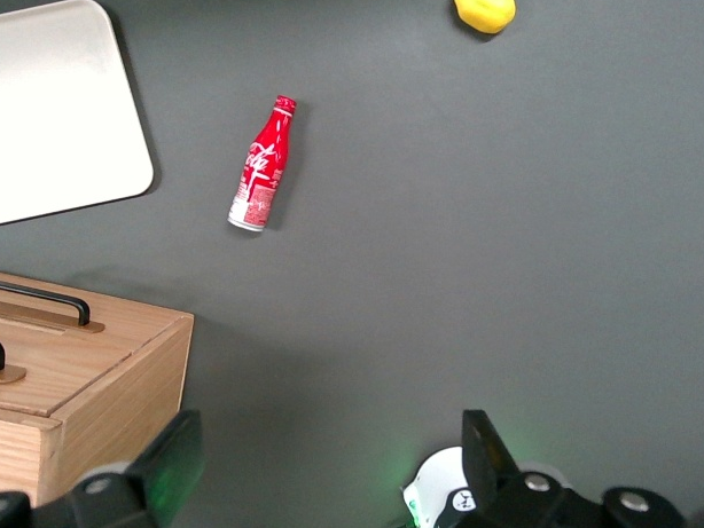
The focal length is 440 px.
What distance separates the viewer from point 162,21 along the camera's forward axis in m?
0.607

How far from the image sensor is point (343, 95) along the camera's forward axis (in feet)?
2.039

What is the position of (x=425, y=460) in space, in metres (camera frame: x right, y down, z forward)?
(0.121, 0.324, 0.718)

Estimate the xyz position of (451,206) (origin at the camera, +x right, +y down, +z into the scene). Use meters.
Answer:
(0.145, -0.084, 0.647)

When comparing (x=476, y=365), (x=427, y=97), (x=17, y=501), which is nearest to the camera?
(x=17, y=501)

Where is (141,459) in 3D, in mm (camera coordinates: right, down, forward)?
(-53, 50, 110)

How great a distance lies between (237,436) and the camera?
710mm

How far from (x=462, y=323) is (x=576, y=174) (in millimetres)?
274

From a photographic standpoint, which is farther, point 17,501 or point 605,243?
point 605,243

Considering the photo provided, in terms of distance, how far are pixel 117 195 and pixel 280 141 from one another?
25.8cm

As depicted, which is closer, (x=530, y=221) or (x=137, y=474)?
(x=137, y=474)

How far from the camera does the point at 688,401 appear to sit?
70.0 centimetres

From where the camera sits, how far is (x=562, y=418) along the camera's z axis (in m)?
0.704

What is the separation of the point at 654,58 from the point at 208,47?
2.037ft

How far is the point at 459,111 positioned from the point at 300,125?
22.5 cm

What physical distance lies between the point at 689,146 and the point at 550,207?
21.5cm

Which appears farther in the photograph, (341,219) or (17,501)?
(341,219)

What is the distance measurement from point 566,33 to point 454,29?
15.6cm

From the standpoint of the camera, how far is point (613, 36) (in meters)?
0.604

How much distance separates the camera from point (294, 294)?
2.199 ft

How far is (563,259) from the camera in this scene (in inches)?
25.98

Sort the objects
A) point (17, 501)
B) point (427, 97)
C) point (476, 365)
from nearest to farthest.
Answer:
point (17, 501) → point (427, 97) → point (476, 365)

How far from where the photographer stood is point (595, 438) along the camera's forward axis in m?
0.710
